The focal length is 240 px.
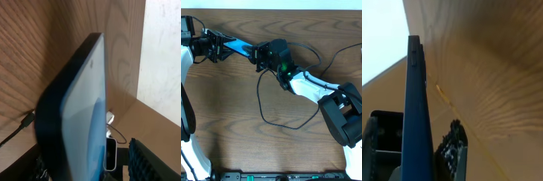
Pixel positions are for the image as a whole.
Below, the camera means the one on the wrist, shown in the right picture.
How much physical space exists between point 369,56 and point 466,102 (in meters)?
0.283

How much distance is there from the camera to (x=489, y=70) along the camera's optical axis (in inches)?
13.89

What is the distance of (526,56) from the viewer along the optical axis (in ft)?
0.827

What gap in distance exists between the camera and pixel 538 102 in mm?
290

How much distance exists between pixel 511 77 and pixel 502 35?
0.063 m

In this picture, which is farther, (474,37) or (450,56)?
(450,56)

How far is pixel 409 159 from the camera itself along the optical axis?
76mm

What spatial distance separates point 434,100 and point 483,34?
48.0cm

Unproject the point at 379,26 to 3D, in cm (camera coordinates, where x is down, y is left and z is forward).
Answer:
(-14.5, 16.4, 53.1)

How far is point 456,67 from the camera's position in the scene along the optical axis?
0.476m

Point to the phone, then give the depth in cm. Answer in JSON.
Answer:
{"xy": [415, 137], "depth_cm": 8.4}

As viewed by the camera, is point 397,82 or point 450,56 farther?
point 397,82

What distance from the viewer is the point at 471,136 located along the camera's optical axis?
0.744m

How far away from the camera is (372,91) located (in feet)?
2.470

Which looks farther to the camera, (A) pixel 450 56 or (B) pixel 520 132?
(A) pixel 450 56

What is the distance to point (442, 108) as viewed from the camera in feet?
2.474

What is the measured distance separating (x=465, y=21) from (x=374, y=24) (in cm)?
27.1

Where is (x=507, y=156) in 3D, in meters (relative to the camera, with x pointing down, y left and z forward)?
(0.146, -0.120, 0.557)
